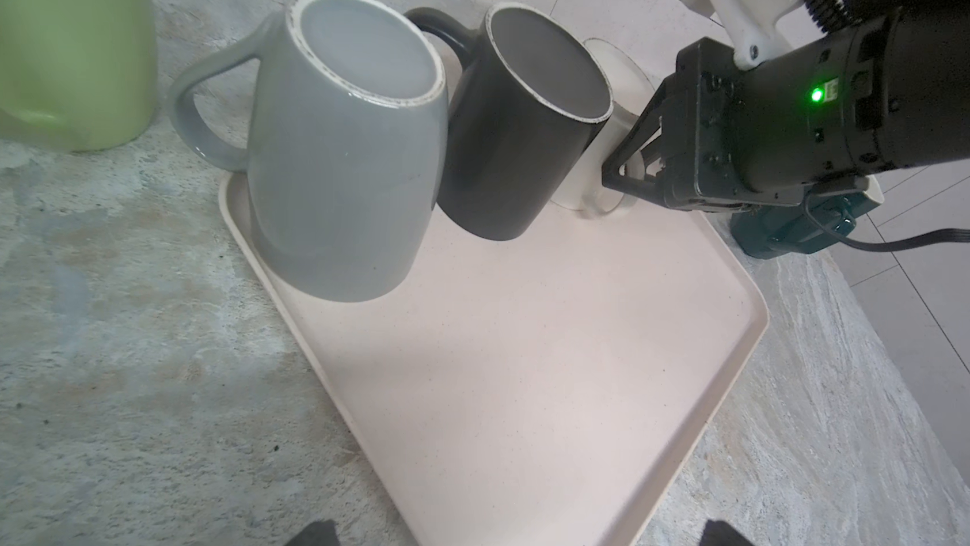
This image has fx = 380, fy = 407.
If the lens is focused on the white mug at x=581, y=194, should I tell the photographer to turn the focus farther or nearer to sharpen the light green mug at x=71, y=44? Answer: Nearer
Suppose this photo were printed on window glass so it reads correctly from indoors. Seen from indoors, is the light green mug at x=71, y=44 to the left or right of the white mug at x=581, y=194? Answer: Left
